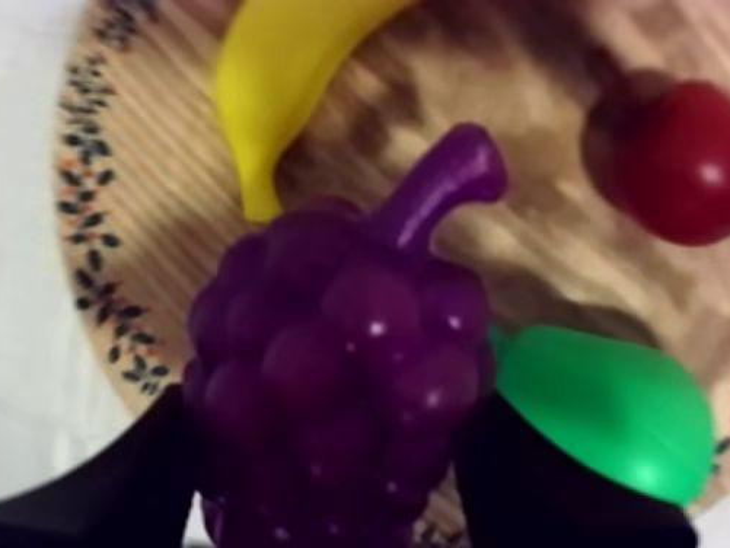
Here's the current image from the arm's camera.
the spot at (6,488) vs the green pear located at (601,417) nearer:
the green pear located at (601,417)
the small red fruit located at (687,159) depth:
125mm
real distance the green pear located at (601,417) to the spot at (299,37):
128mm
depth to the spot at (566,209):
171mm
